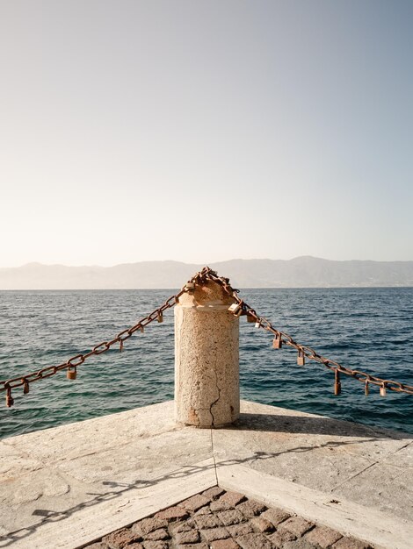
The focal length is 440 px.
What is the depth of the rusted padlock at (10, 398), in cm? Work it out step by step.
Edges: (8, 386), (10, 407)
Actual size ≈ 21.3 cm
Size in pixels = √((10 − 8)² + (407 − 386)²) = 21 px
Depth = focal length × actual size / size in pixels = 440 × 21.3 / 21 = 446.3 cm
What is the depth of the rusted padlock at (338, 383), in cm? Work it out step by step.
Edges: (336, 367), (336, 395)
Actual size ≈ 31.6 cm
Size in pixels = 395 − 367 = 28 px
Depth = focal length × actual size / size in pixels = 440 × 31.6 / 28 = 496.6 cm
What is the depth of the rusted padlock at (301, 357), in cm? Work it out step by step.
Edges: (300, 349), (300, 366)
Actual size ≈ 18.9 cm
Size in pixels = 366 − 349 = 17 px
Depth = focal length × actual size / size in pixels = 440 × 18.9 / 17 = 489.2 cm
